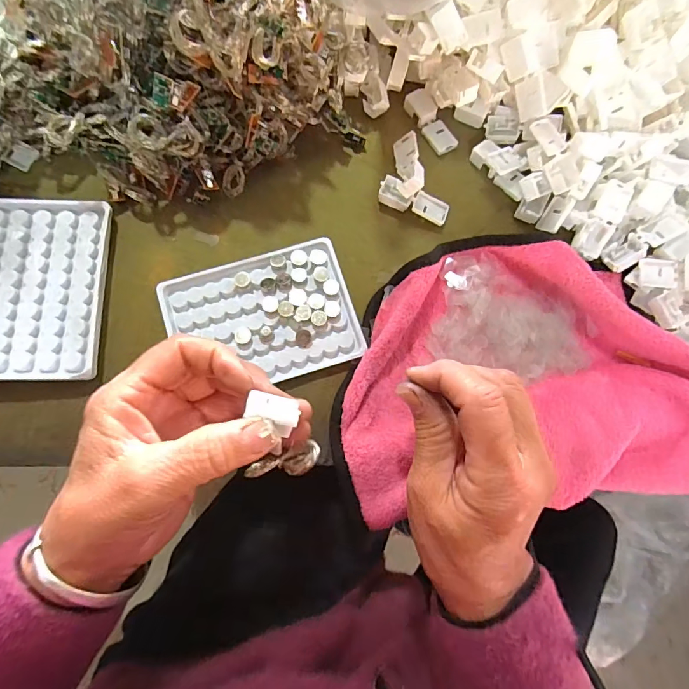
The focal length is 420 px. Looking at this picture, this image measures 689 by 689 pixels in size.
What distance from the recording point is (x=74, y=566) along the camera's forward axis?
0.639ft

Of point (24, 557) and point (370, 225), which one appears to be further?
point (370, 225)

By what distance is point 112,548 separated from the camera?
0.633 feet

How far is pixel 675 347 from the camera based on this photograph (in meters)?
0.282

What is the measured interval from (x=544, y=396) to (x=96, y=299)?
1.041ft

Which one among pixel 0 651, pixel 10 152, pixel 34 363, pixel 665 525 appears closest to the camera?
pixel 0 651

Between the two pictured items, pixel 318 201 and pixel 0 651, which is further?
pixel 318 201

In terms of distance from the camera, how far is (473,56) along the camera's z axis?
0.298m

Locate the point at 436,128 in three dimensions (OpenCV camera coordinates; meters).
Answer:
(0.075, -0.176, 0.344)

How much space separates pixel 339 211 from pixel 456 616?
278mm

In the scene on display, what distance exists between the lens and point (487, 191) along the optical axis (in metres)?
0.337

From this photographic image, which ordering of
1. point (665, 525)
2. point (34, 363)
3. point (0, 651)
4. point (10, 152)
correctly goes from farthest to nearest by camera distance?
1. point (665, 525)
2. point (10, 152)
3. point (34, 363)
4. point (0, 651)

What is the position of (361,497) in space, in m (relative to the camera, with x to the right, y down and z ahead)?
(0.011, 0.102, 0.281)

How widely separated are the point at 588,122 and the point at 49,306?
413mm

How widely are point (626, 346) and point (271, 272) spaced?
0.847ft

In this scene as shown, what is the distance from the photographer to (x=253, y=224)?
1.066ft

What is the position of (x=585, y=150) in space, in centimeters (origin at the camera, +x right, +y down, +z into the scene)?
(17.7, -14.3, 31.3)

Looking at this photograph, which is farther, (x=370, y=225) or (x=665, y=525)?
(x=665, y=525)

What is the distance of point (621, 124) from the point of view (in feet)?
1.028

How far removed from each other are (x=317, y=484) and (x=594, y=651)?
903 millimetres

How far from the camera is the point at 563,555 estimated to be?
1.731ft

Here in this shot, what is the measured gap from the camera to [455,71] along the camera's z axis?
32.0 cm

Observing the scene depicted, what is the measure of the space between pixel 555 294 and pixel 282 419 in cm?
22.3
